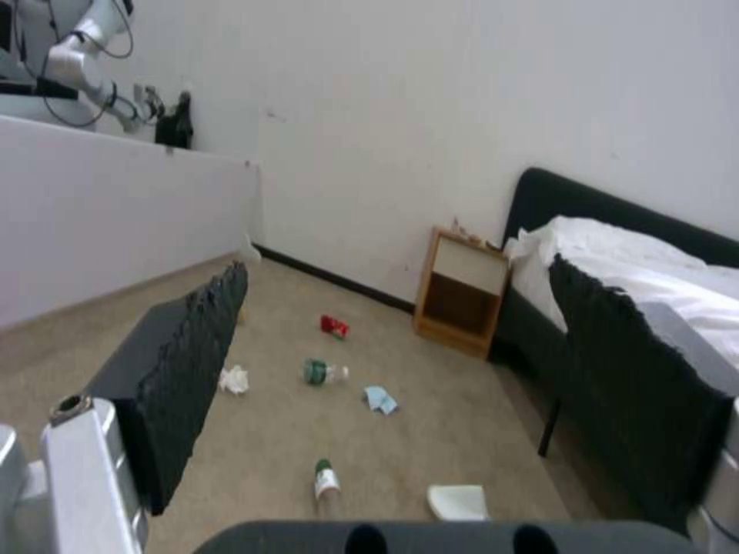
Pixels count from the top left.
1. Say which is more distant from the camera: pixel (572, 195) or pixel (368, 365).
That would be pixel (572, 195).
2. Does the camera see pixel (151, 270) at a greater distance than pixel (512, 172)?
No
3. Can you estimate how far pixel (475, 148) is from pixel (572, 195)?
0.57 metres
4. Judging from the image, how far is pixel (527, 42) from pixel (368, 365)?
Looks like 1.62 metres.
